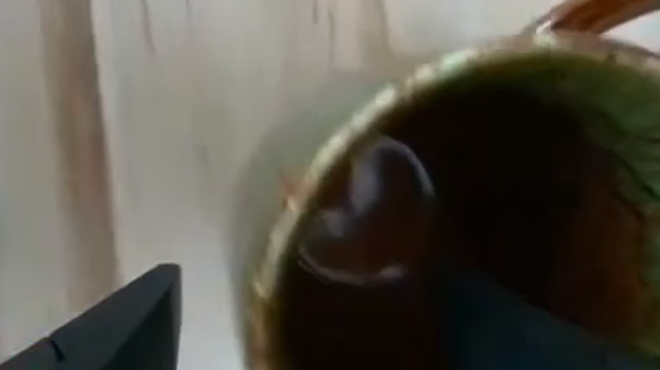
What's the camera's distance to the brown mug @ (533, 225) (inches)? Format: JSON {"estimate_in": 6.1}
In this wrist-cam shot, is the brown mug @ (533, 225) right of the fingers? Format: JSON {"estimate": true}
